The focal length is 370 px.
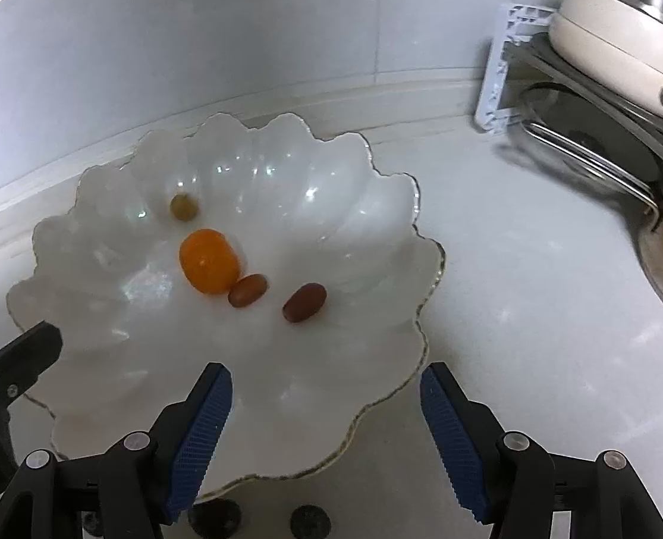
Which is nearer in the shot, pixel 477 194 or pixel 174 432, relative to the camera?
pixel 174 432

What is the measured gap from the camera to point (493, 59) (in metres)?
0.308

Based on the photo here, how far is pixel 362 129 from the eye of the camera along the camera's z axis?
1.297ft

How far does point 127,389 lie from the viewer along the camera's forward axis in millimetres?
204

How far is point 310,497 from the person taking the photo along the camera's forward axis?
179 millimetres

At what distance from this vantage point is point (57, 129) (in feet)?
0.865

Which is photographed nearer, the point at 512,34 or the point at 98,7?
the point at 98,7

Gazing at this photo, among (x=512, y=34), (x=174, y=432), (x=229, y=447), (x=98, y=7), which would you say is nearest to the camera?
(x=174, y=432)

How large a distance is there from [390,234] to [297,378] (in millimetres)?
109

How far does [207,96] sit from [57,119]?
0.505 ft

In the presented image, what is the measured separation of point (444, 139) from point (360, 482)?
1.164ft

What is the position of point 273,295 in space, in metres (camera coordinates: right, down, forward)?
(-0.040, 0.018, 0.252)

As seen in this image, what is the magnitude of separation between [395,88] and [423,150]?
79 millimetres

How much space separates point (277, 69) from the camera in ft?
1.048

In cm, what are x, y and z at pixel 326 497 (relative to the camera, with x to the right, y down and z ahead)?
(-0.3, 12.9, 17.9)

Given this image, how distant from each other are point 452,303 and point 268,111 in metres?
0.256

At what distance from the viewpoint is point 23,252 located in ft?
0.960

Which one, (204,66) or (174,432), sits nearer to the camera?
(174,432)

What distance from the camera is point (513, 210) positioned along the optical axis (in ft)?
1.040

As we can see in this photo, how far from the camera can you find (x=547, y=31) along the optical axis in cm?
29.1

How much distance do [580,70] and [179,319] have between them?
40.1cm

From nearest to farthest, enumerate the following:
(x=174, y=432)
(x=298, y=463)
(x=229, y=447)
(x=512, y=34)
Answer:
(x=174, y=432)
(x=298, y=463)
(x=229, y=447)
(x=512, y=34)

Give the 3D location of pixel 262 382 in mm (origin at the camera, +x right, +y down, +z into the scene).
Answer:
(-42, 69, 214)
